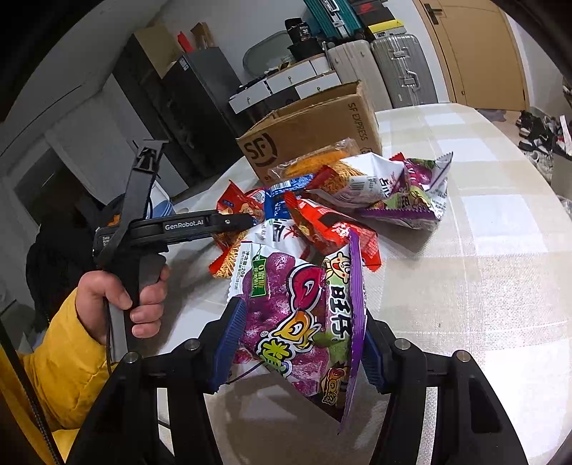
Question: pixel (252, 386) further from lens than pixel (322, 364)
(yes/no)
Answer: yes

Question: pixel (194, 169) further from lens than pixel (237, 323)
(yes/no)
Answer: yes

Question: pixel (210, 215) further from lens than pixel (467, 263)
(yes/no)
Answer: yes

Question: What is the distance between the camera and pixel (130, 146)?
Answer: 260.4 cm

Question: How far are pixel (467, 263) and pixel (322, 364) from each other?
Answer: 13.2 cm

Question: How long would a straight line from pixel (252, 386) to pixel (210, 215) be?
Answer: 15.7 cm

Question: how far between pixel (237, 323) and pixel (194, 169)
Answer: 313.8 cm

